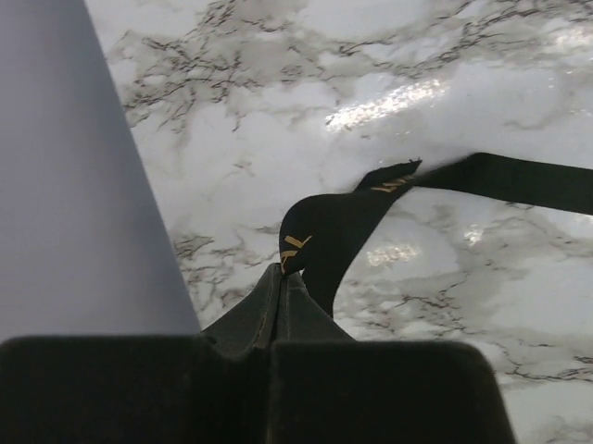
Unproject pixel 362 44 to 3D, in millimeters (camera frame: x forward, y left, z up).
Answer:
(218, -39, 110)

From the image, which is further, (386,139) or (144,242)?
(144,242)

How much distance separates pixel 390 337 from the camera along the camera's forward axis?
10.41 inches

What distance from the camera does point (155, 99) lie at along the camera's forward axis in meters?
0.273

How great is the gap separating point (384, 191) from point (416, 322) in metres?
0.096

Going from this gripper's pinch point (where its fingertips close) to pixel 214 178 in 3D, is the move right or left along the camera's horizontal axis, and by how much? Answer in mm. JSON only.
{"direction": "left", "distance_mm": 58}

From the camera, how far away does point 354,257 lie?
25.3 cm

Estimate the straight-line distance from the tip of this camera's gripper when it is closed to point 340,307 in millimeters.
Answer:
134

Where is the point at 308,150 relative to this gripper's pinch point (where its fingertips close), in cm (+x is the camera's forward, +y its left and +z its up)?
(9.7, -1.3, 7.0)

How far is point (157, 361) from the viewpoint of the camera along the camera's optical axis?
0.032 meters

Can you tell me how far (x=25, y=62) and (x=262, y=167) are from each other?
7.22 inches

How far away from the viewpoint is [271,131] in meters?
0.250

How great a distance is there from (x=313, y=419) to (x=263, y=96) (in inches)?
9.49

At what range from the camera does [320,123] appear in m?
0.238

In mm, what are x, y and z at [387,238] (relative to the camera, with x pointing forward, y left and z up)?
(245, -60, -8)

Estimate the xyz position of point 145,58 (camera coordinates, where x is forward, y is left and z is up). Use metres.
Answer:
(0.266, 0.114, 0.124)

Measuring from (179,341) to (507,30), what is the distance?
0.233m

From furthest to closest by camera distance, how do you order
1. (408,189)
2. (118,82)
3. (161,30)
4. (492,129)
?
(118,82) > (161,30) > (408,189) > (492,129)

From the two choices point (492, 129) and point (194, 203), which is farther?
point (194, 203)

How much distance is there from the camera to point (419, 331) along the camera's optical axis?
256 mm

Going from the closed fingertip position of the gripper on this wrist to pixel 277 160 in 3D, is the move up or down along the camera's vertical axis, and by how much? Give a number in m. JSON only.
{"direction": "up", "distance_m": 0.065}

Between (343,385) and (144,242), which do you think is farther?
(144,242)

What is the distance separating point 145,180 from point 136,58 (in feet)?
0.308

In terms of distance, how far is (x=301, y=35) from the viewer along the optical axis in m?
0.227

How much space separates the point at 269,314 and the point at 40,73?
0.283 metres

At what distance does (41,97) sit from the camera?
0.260 meters

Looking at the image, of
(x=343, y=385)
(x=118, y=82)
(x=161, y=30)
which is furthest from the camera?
(x=118, y=82)
